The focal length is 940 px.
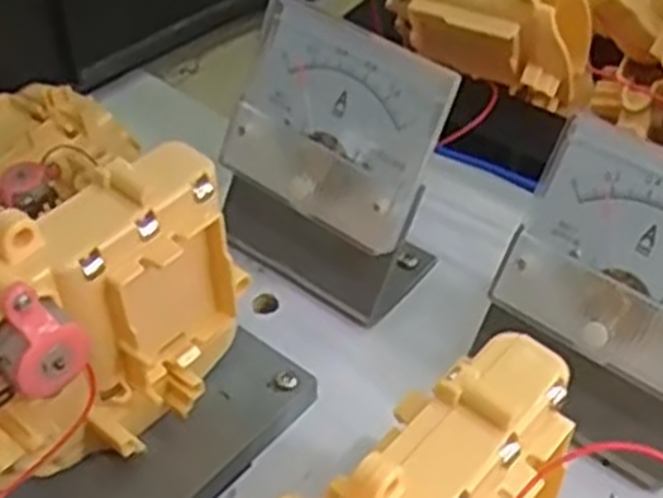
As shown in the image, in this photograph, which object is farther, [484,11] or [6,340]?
[484,11]

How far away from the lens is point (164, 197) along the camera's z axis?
22.3 centimetres

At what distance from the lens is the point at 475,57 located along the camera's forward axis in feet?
1.134

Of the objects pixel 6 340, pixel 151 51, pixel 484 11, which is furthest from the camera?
pixel 151 51

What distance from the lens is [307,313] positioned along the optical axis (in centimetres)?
30.2

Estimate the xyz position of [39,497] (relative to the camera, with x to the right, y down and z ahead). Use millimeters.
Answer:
(-74, 63, 242)

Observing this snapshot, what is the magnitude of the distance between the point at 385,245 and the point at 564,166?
5.7 centimetres

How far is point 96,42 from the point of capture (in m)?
0.510

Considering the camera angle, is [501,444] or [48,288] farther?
[48,288]

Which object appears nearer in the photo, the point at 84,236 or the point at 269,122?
the point at 84,236

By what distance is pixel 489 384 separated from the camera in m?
0.182

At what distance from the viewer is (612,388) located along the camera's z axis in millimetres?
250

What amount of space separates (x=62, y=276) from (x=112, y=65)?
0.981 ft

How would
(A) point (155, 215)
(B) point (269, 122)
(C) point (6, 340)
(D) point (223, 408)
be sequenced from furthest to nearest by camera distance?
(B) point (269, 122) > (D) point (223, 408) > (A) point (155, 215) > (C) point (6, 340)

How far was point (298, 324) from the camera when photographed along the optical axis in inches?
11.69

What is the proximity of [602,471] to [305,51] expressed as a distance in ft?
0.487

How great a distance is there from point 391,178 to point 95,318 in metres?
0.095

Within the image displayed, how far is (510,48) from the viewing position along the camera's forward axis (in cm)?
33.2

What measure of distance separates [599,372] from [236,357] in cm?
10.2

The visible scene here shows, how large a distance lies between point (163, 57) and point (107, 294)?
0.319 meters

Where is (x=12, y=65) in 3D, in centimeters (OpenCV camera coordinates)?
(-15.7, -9.0, 47.7)

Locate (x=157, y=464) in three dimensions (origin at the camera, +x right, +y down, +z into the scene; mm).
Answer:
(-48, 59, 258)

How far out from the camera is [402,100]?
0.885 ft
